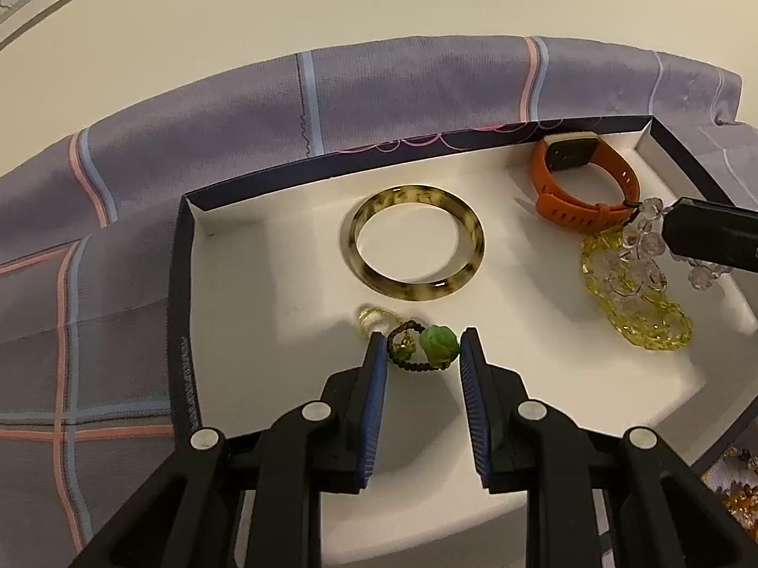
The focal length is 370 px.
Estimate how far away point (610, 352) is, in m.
0.146
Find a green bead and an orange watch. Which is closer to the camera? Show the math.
Green bead: at (441, 344), depth ≈ 12.7 cm
Orange watch: at (574, 149), depth ≈ 20.1 cm
Compare the depths: 12.7 < 20.1
Answer: green bead
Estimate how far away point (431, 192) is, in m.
0.181
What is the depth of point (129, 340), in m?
0.130
